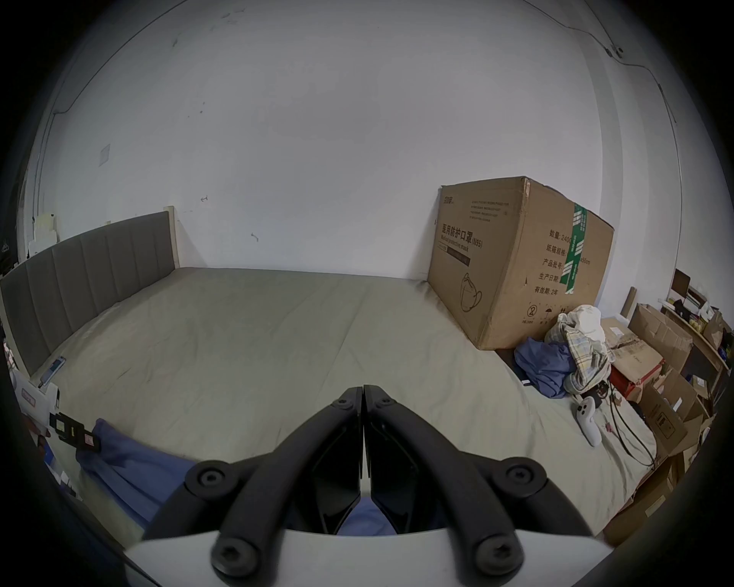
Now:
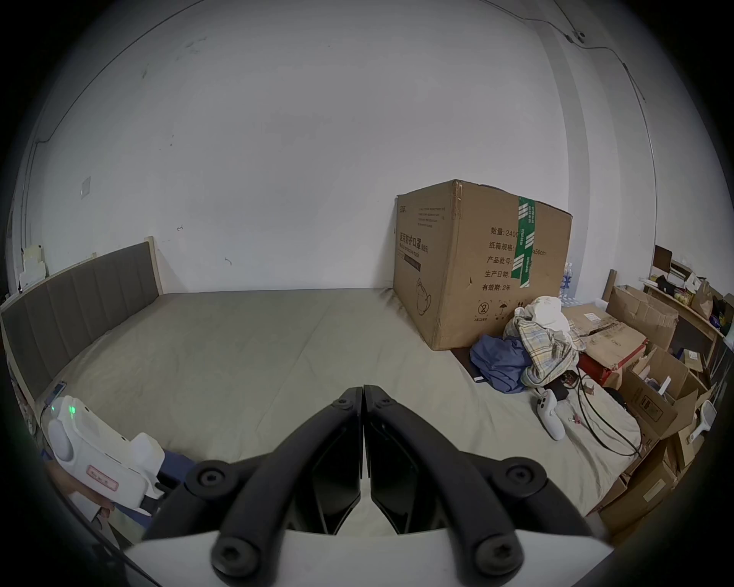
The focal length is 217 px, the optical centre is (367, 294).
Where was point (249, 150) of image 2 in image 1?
[288, 122]
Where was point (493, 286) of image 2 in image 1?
[544, 289]
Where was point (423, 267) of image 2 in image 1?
[473, 262]
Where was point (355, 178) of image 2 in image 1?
[400, 162]
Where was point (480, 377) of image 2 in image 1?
[526, 380]
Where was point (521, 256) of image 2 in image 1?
[570, 262]
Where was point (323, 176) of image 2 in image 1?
[366, 156]
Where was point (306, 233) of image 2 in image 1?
[343, 214]
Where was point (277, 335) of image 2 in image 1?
[312, 321]
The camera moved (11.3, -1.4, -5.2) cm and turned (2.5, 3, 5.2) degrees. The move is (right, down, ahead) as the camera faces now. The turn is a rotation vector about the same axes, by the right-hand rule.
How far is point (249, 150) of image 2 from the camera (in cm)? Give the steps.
In image 1: (288, 122)
Lens distortion: too large to triangulate
Estimated depth ≈ 85.5 cm
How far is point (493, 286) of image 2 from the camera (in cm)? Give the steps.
In image 1: (544, 289)
Lens distortion: too large to triangulate
Estimated depth ≈ 57.7 cm
